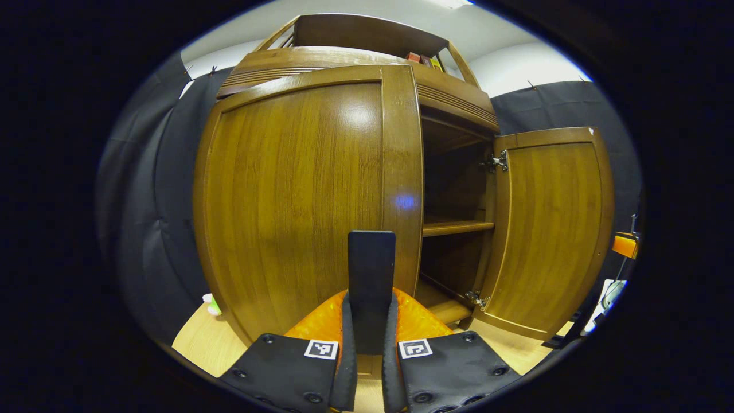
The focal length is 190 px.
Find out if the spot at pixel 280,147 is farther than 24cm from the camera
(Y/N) N
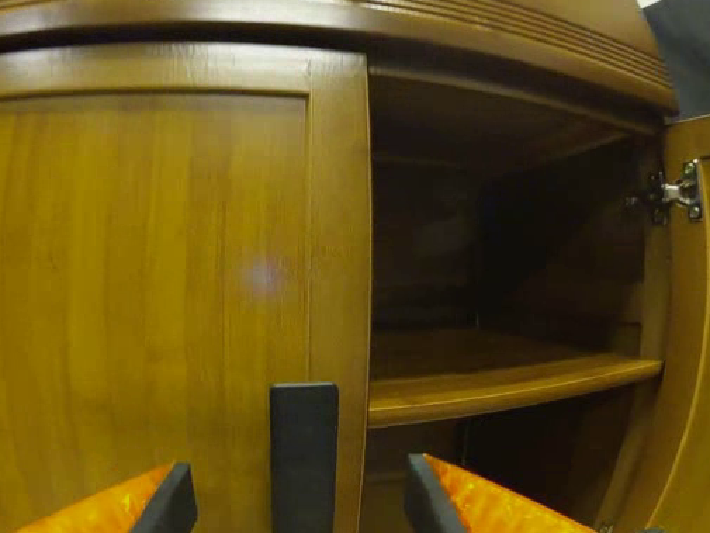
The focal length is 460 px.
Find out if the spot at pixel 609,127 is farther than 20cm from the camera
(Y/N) Y
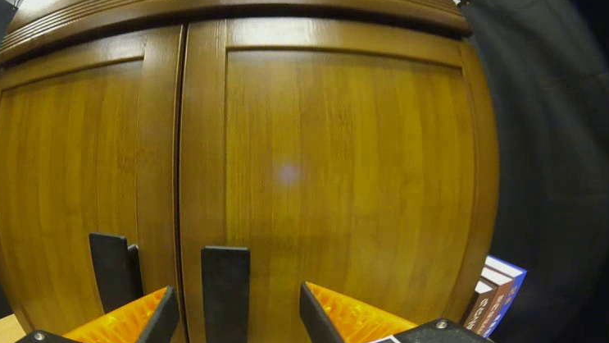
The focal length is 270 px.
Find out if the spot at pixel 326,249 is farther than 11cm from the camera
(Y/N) Y
